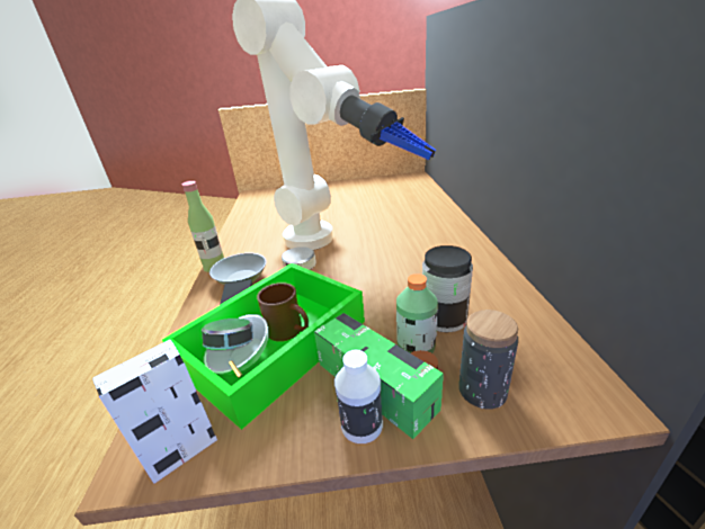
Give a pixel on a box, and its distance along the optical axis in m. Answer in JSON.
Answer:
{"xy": [157, 409], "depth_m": 0.450}

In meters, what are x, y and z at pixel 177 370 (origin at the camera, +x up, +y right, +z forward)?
(-0.131, -0.216, 0.451)

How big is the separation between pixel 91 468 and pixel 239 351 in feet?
4.126

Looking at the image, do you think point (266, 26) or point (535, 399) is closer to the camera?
point (535, 399)

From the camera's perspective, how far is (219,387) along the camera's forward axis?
52.1 centimetres

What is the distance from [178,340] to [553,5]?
33.91 inches

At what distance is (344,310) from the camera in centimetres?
66.7

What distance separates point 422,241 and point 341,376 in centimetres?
61.1

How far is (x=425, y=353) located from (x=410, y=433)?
13.6 cm

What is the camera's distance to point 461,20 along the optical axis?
100.5 centimetres

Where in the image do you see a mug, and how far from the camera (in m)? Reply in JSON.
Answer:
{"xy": [283, 313], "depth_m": 0.669}

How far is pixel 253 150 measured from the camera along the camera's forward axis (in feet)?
4.757

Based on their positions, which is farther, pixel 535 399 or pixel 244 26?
pixel 244 26

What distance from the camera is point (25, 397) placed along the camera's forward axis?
175.2 cm

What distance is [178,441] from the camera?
1.600ft

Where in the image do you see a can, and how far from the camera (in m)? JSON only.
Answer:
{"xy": [228, 334], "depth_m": 0.606}

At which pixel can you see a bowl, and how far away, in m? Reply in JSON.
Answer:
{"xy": [239, 268], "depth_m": 0.945}

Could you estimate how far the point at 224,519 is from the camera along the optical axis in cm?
122.0

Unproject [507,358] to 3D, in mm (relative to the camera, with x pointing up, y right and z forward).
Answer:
(-125, 205, 486)

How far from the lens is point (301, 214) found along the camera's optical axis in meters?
0.950

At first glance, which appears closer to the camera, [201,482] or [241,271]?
[201,482]
